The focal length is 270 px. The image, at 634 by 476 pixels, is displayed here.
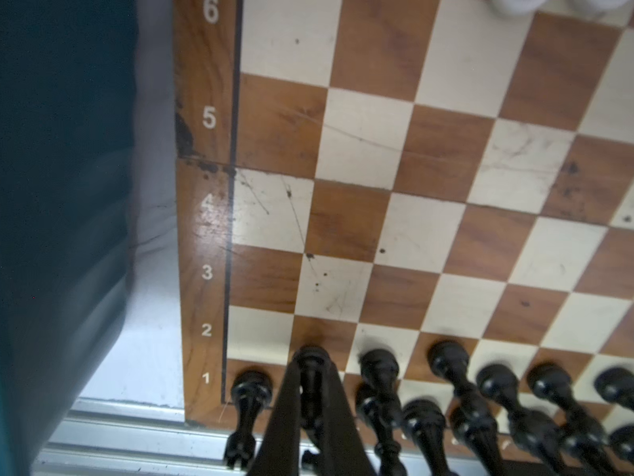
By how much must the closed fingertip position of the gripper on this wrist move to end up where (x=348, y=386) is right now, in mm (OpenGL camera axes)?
(18, -15, -25)

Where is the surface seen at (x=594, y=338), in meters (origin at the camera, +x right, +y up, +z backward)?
(0.112, -0.038, -0.113)

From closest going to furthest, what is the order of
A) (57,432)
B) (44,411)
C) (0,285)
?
(0,285) < (44,411) < (57,432)

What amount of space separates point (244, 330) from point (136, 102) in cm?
8.7

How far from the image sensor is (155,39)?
0.081m

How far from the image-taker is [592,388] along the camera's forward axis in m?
0.124

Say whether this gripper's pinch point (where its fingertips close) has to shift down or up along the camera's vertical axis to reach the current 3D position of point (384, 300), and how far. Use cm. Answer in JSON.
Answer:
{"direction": "up", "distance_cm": 2.4}

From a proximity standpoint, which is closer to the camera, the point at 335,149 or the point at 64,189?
the point at 64,189

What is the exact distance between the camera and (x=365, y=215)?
90 millimetres

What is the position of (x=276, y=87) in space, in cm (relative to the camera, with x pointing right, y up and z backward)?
(-1.2, 4.1, -7.5)

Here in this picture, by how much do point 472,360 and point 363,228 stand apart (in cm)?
7.6

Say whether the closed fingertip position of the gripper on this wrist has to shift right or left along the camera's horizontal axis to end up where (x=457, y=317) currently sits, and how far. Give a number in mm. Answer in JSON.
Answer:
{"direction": "right", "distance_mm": 59}

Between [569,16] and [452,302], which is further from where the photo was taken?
[452,302]

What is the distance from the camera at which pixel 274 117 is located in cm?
7.8

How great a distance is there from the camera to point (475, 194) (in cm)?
8.8

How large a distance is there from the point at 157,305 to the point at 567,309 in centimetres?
17.1

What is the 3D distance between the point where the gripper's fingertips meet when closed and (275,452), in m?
0.037

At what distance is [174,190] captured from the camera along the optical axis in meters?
0.101

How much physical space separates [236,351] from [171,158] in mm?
76

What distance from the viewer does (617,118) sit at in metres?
0.081

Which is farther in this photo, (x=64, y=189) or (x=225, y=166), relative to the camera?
(x=225, y=166)

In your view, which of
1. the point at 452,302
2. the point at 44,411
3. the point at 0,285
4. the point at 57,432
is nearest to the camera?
the point at 0,285

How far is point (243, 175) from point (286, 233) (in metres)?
0.023

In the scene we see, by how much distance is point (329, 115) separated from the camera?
0.078 m

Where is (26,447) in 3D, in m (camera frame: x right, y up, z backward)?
(-0.066, -0.045, -0.060)

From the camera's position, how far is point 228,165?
83 mm

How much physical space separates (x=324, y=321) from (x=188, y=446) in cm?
13.2
